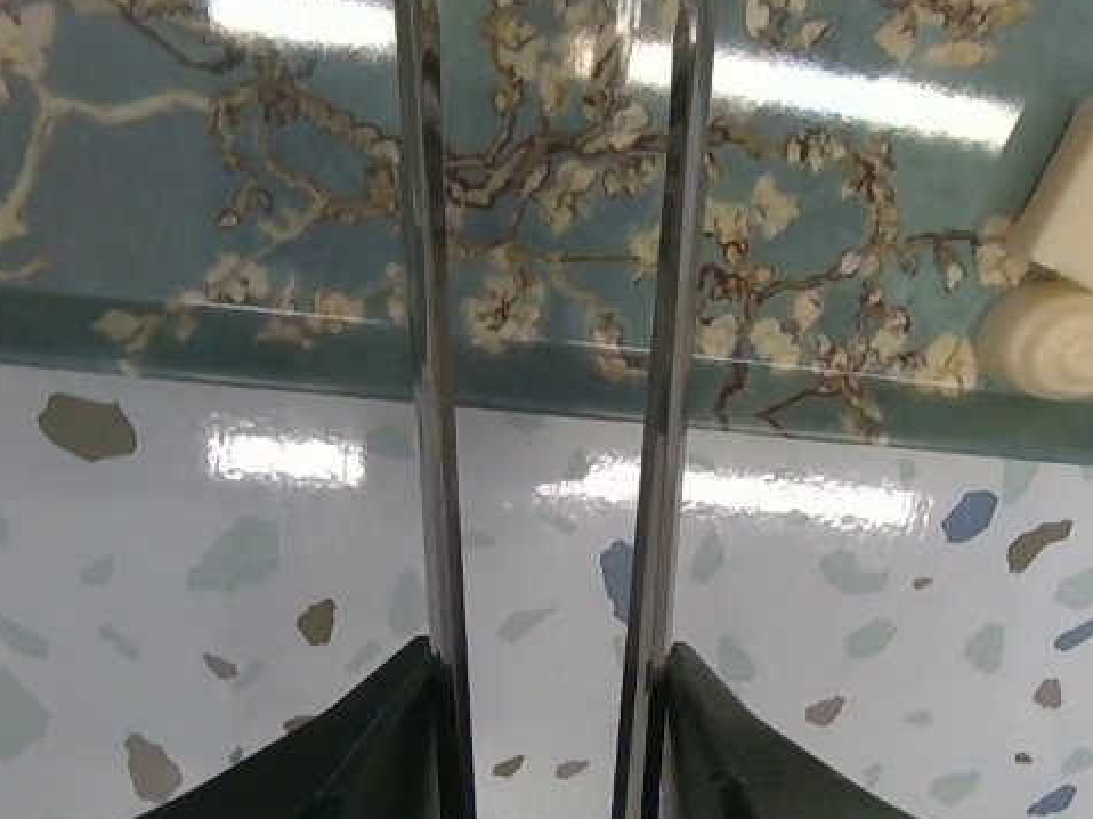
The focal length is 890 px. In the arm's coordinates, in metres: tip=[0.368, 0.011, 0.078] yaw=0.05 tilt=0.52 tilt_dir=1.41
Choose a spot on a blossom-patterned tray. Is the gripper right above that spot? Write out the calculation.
Blossom-patterned tray: pixel (133, 151)
Where the gripper would land: (529, 522)
Error right in the image ≈ -0.073 m
Error up in the image ≈ 0.080 m
Image right, in the arm's axes = (cos(yaw), sin(yaw)) = (cos(0.05), sin(0.05)) = (0.999, 0.050)
Image up, in the arm's axes = (-sin(yaw), cos(yaw)) = (-0.050, 0.999)
Move = error right × image right + error up × image up = -0.073 × (0.999, 0.050) + 0.080 × (-0.050, 0.999) = (-0.077, 0.076) m
Goal = tip + move = (0.368, 0.011) + (-0.077, 0.076) = (0.291, 0.087) m
Distance to move = √((-0.077)² + 0.076²) = 0.108 m
Lined up (within 0.02 m)? 0.108 ≥ 0.02, so no
